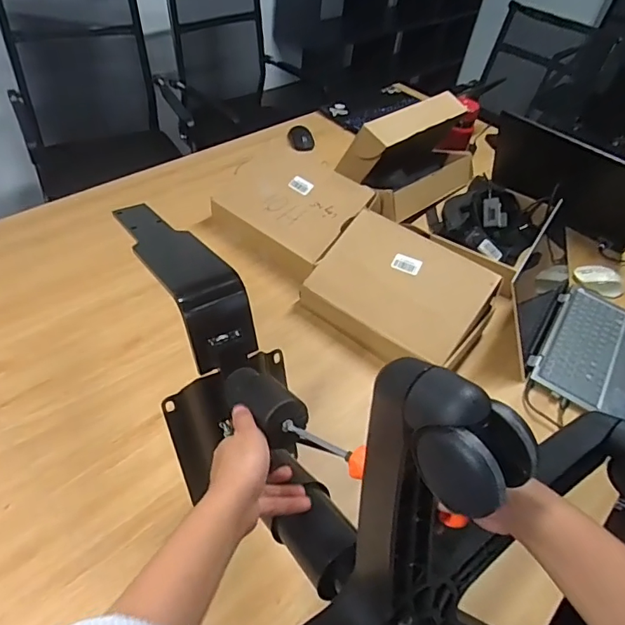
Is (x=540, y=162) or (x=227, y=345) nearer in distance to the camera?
(x=227, y=345)

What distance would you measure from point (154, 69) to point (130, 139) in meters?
0.344

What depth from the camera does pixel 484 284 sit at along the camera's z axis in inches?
34.63

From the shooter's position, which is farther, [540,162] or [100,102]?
[100,102]

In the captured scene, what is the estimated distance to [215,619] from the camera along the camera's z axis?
588mm

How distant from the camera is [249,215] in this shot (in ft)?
3.479

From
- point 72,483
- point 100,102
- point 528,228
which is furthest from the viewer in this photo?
point 100,102

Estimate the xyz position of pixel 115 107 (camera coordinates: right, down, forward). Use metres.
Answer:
(-0.834, -0.869, 2.084)

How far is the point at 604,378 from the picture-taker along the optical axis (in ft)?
3.016

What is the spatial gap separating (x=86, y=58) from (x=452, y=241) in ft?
5.561

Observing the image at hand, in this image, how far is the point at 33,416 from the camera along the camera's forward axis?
753 millimetres

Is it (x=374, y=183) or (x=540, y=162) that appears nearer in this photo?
(x=374, y=183)

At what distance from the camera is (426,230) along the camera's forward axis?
1.080m

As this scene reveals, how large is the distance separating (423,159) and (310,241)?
415mm

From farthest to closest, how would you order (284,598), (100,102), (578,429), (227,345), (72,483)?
(100,102) > (72,483) > (284,598) > (227,345) > (578,429)

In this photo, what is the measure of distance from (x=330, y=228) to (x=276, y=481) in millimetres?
604

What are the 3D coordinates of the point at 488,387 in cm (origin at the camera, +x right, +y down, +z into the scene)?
(31.8, 13.6, 89.0)

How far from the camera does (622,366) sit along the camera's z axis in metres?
0.938

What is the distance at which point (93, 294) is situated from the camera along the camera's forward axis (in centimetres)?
102.1

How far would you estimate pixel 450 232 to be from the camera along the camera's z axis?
3.538ft

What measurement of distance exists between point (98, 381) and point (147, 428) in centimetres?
12.8

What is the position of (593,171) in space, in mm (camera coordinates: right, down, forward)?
(645, -324, 1128)

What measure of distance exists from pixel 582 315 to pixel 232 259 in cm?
74.5
